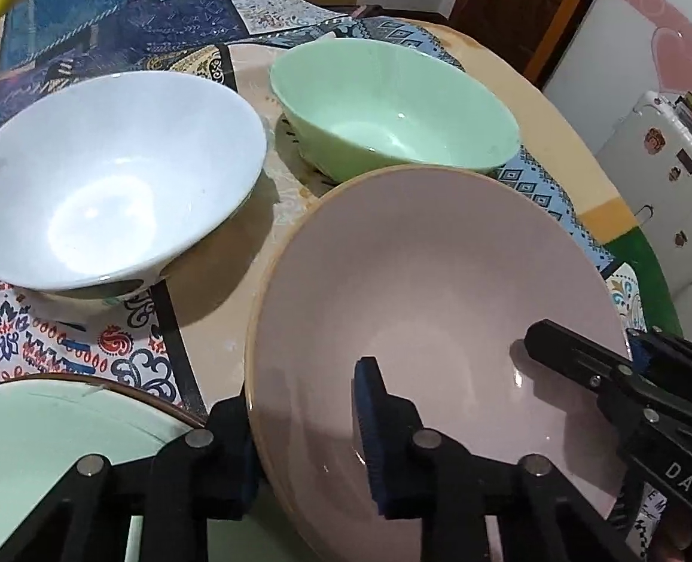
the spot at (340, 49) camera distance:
21 cm
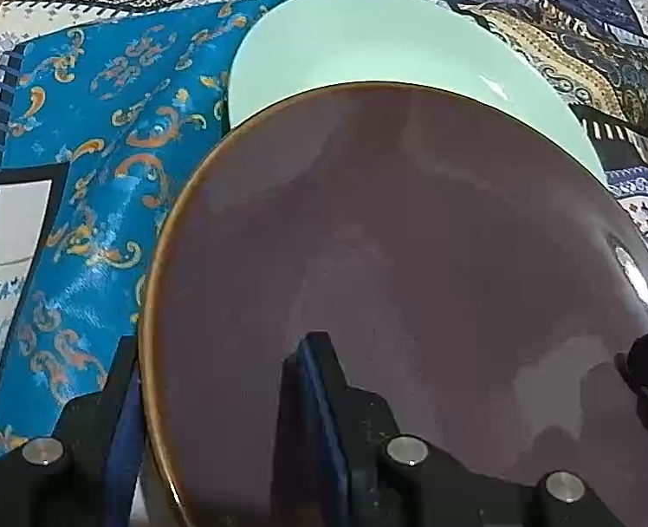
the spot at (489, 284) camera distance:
17 cm
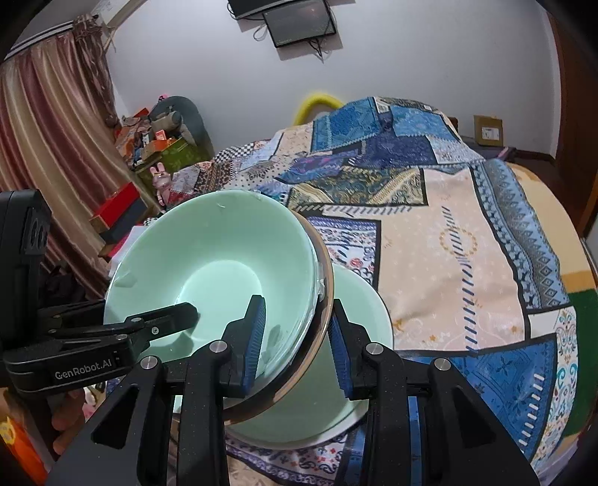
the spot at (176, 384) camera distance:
6 cm
